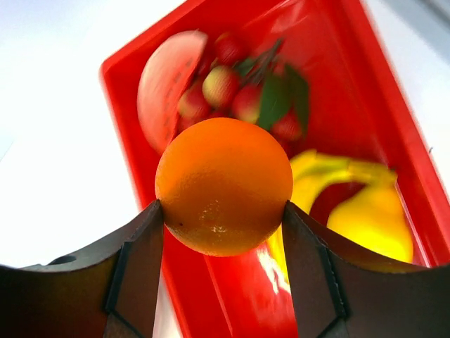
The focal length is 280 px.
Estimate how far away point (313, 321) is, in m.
0.095
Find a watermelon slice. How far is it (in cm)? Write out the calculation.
Pixel: (171, 66)
Edge pixels: (146, 139), (182, 32)
Span in the image = √((182 − 146)² + (139 − 32)²) = 113 px
Real span ≈ 13.8 cm
Distance from the camera = focal length × real span ÷ span in the image = 280 × 13.8 ÷ 113 = 34.2 cm
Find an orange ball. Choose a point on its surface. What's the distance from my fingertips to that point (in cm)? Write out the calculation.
Where the fingertips would meet: pixel (224, 208), depth ≈ 14.9 cm
Orange ball: pixel (223, 181), depth ≈ 12.6 cm
Forward = object depth − fingertip depth = 12.6 − 14.9 = -2.3 cm
Right of the fingertips ≈ 0.0 cm
Down from the fingertips ≈ -1.5 cm
Straight-line distance = √(forward² + right² + down²) = √((-2.3)² + 0.0² + (-1.5)²) = 2.7 cm
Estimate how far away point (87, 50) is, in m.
0.446
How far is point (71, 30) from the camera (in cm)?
43.9
